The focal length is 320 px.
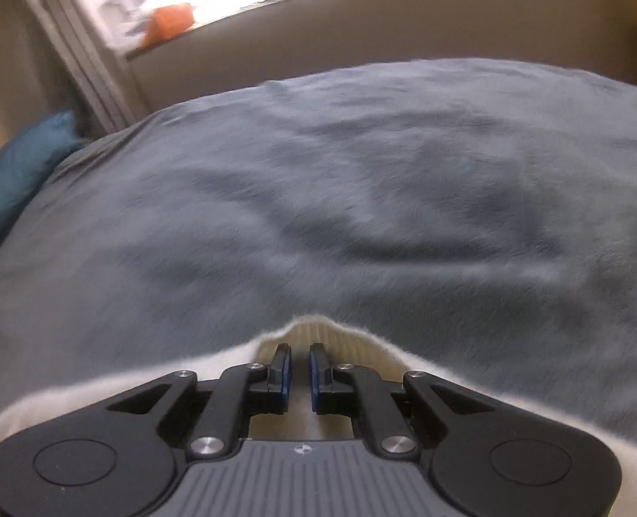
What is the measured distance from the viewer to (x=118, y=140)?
0.509m

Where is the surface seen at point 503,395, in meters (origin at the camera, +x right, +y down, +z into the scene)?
(0.083, 0.059, 0.119)

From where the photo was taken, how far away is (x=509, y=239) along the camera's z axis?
0.576ft

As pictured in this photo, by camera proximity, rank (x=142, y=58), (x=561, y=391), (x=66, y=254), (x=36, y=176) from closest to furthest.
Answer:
(x=561, y=391) → (x=66, y=254) → (x=36, y=176) → (x=142, y=58)

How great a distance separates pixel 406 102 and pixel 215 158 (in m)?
0.219

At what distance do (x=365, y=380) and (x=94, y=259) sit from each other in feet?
0.961

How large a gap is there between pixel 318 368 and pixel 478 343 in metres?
0.087

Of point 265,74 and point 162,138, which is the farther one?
point 265,74

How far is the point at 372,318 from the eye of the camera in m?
0.162

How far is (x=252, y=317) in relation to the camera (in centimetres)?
17.9

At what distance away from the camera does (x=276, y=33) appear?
0.954 m

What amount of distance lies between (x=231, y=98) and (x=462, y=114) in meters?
0.367

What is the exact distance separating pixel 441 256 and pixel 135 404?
0.544 feet

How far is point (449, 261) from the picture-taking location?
0.175 metres

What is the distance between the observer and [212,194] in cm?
27.9

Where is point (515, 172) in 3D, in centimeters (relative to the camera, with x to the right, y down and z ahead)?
(15.3, -6.9, 21.5)

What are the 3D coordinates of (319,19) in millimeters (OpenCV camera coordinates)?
(15, -825, 902)

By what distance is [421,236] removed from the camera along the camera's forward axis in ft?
0.630

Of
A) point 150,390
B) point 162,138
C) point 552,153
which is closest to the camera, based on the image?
point 150,390

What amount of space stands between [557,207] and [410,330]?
0.477ft

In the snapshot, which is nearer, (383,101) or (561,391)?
(561,391)

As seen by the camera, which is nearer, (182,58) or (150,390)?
(150,390)

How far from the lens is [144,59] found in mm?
1028
